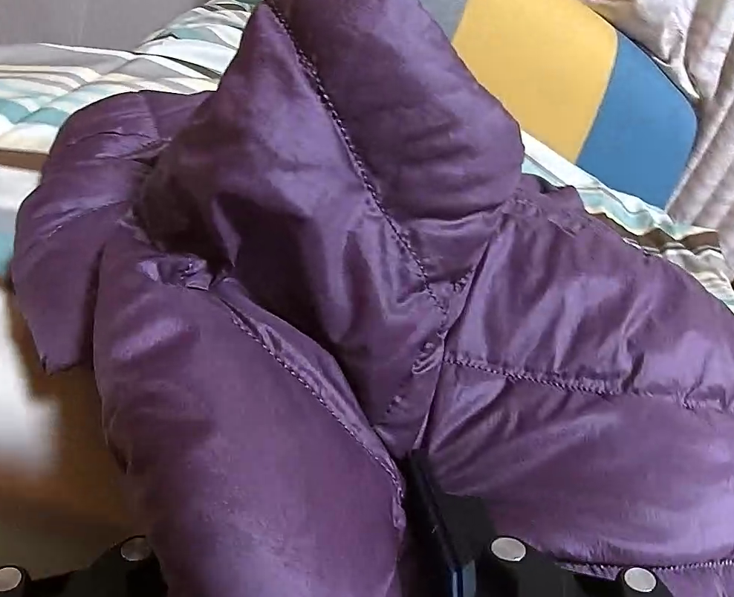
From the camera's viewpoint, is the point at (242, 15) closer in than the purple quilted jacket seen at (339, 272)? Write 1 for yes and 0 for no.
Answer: 0
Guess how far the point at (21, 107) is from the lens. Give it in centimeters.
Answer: roughly 21.0 cm
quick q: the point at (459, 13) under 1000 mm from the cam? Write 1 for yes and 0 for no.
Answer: 1
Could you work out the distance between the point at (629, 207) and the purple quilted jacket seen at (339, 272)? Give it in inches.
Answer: roughly 44.5 in
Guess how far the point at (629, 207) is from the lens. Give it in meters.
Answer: roughly 0.993 m
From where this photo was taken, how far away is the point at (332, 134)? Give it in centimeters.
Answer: roughly 10.0 cm
